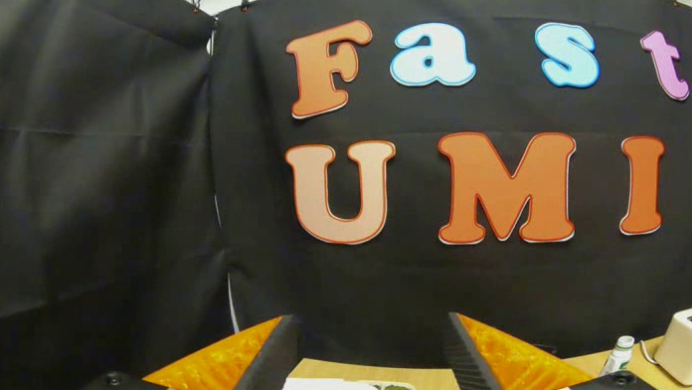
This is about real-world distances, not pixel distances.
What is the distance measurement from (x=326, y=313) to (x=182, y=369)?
36.14 inches

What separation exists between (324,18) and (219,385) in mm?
1115

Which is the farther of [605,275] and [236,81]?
[236,81]

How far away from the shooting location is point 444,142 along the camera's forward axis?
2.549 feet

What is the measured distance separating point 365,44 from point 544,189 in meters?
0.694

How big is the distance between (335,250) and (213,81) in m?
0.826

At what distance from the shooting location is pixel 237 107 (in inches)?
40.50

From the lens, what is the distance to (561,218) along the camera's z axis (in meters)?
0.674

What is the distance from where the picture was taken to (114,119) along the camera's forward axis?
663 millimetres

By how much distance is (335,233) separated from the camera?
0.911 m

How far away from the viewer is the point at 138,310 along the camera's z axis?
667 mm

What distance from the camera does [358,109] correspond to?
2.860ft

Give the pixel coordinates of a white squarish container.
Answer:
(691,345)

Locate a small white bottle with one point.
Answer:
[618, 354]

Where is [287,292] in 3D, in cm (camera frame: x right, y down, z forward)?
(-19.5, 36.2, 99.3)

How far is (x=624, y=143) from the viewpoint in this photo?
23.58 inches

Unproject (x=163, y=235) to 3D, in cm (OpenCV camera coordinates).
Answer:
(-53.0, 13.2, 80.8)

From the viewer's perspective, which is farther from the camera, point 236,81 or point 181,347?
point 236,81

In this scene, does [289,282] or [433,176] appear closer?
[433,176]
